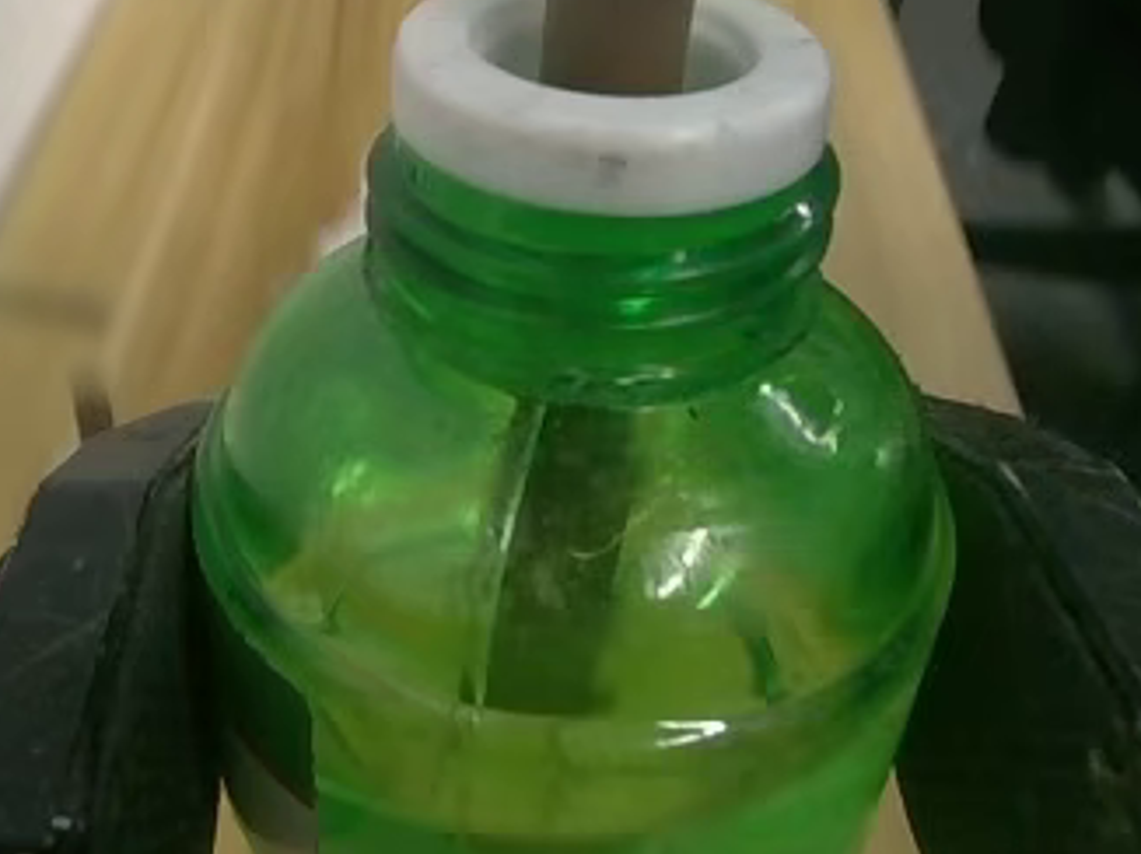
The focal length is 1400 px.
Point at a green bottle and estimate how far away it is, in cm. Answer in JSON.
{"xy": [575, 523], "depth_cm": 6.9}
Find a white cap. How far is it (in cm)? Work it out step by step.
Location: (736, 138)
Opposite edges: (398, 77), (827, 114)
Size in pixels = √((827 - 398)² + (114 - 77)²) = 431 px
Real size ≈ 2.1 cm
Distance = focal length × real size / size in pixels = 1400 × 2.1 / 431 = 6.8 cm
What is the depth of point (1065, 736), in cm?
6.6
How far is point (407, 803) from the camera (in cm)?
7.2
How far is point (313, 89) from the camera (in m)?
0.465
